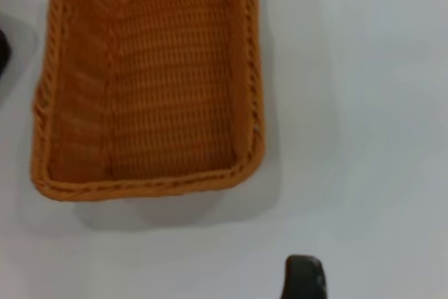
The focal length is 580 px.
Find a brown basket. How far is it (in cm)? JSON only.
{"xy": [149, 105], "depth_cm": 59.3}
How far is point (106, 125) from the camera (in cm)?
58.2
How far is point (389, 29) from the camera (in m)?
0.599
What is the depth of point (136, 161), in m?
0.568
